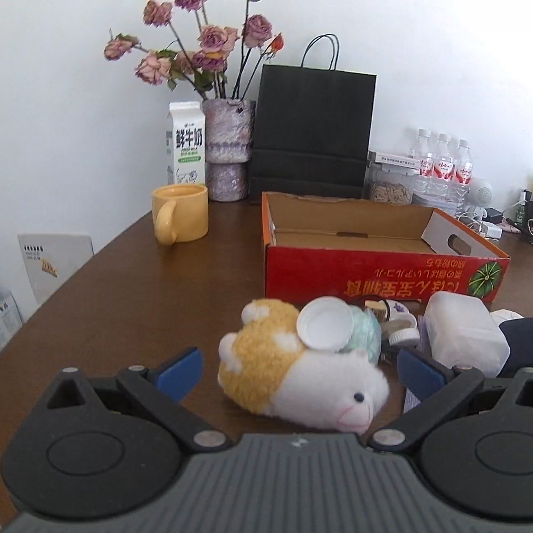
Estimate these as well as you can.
3D distance between the red cardboard box at pixel (421, 256) and the yellow mug at pixel (180, 208)	34 centimeters.
nearer item, the white bottle cap at pixel (323, 324) vs the yellow mug at pixel (180, 208)	The white bottle cap.
the white bottle cap at pixel (323, 324) measured width	4 centimeters.
the red cardboard box at pixel (421, 256) range from camera	32 centimeters.
